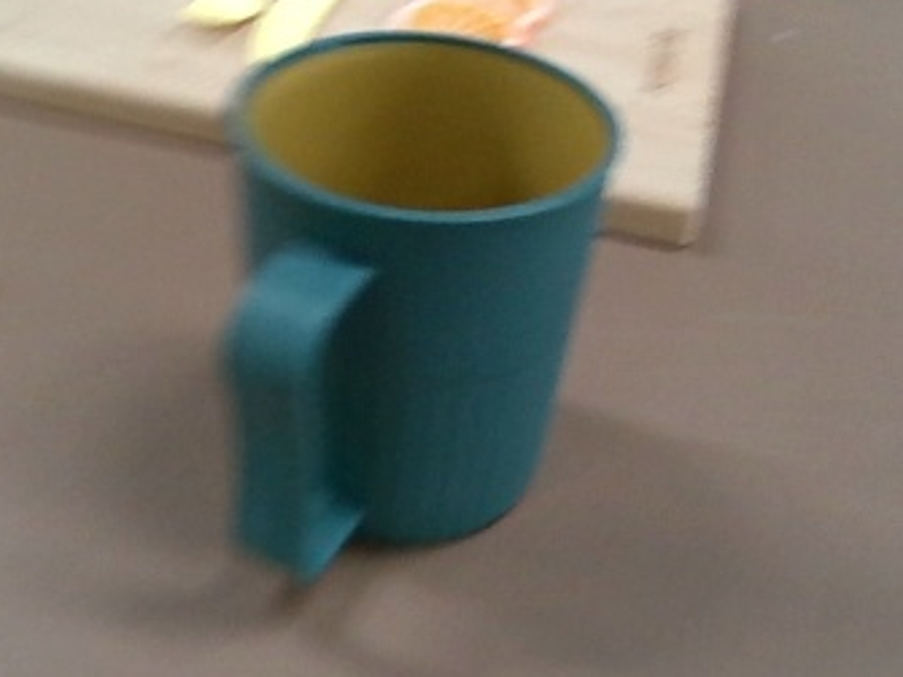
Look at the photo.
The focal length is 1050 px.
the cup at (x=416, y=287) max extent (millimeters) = 121
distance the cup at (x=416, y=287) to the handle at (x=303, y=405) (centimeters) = 3.2
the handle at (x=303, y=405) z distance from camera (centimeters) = 20.0
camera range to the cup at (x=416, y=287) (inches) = 8.0
